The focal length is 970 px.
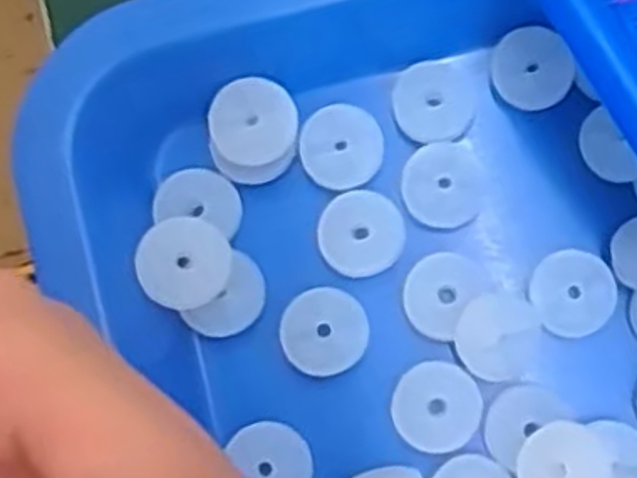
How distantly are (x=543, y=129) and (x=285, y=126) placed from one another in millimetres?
66

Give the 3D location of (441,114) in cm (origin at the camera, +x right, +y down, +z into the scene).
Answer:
(3.1, -3.1, 24.2)

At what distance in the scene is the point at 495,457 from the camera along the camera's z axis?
9.17 inches

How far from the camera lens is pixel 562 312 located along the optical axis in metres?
0.233

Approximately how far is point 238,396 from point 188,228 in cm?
4.3

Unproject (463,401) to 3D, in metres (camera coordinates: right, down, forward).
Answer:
(0.035, 0.039, 0.235)

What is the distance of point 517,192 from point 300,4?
0.236 ft

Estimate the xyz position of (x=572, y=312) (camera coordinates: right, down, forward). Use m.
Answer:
(0.062, 0.018, 0.233)

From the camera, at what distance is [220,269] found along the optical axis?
0.787 feet

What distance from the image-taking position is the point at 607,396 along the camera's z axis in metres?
0.233

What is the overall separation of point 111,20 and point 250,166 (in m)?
0.047

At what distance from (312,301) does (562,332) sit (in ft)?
0.202

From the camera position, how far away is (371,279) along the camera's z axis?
24.5cm

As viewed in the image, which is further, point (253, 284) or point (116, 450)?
point (253, 284)

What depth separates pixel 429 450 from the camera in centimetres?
23.4

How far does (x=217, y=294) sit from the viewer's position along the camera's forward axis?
0.788 ft

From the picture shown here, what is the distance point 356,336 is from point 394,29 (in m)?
0.078

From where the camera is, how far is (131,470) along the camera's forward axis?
5.67 inches

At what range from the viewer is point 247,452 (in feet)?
0.780

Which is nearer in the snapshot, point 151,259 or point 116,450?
point 116,450
